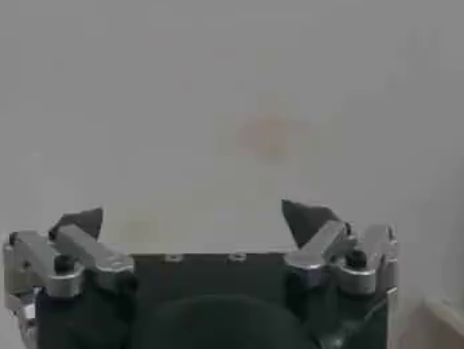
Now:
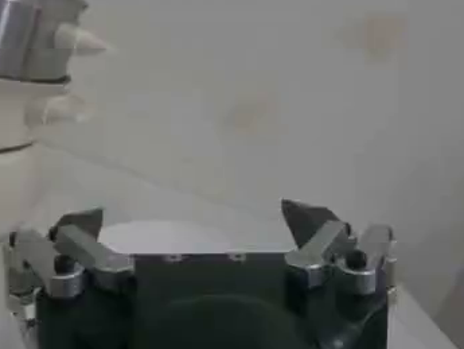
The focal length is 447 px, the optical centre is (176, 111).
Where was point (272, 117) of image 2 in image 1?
[170, 229]
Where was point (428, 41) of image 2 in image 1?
[322, 140]
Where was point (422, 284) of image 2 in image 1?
out of view
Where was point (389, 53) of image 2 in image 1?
[285, 154]
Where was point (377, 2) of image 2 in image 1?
[268, 103]
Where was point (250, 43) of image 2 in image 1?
[142, 152]
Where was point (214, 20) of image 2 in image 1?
[103, 130]
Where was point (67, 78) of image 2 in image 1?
out of view
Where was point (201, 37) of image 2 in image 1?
[89, 147]
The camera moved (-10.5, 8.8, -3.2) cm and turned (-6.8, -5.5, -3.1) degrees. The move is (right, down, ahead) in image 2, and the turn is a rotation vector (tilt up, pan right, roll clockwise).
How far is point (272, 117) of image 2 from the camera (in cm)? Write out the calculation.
Match in image 1: (170, 229)
Lens distortion: small
Without the rotation = (170, 229) rotated by (6.8, 5.5, 3.1) degrees = (208, 175)
Shift in x = 208 - 272 = -64 px
Pixels from centre = 208 - 176 = 32 px
Depth = (focal length · move right - pixels from centre · move ahead) / shift = (447 · (-10.5) - 32 · (-3.2)) / (-64) = (-4693.5 - (-102.4)) / (-64) = -4591.1 / (-64) = 71.7 cm
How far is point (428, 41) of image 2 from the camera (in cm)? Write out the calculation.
Match in image 1: (322, 140)
Lens distortion: small
Without the rotation = (322, 140) rotated by (6.8, 5.5, 3.1) degrees = (370, 96)
Shift in x = 370 - 428 = -58 px
Pixels from centre = 370 - 176 = 194 px
Depth = (focal length · move right - pixels from centre · move ahead) / shift = (447 · (-10.5) - 194 · (-3.2)) / (-58) = (-4693.5 - (-620.8)) / (-58) = -4072.7 / (-58) = 70.2 cm
